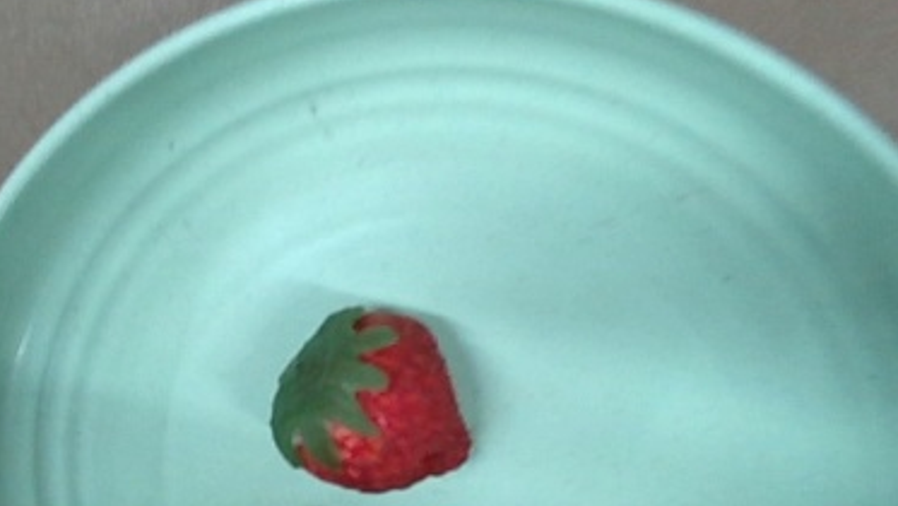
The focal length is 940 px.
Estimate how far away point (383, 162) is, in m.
0.164
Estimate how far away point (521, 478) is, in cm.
17.4
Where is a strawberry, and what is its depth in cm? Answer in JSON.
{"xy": [364, 413], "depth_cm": 15.3}
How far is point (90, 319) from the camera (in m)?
0.177
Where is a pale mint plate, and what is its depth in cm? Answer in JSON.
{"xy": [759, 497], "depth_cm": 16.5}
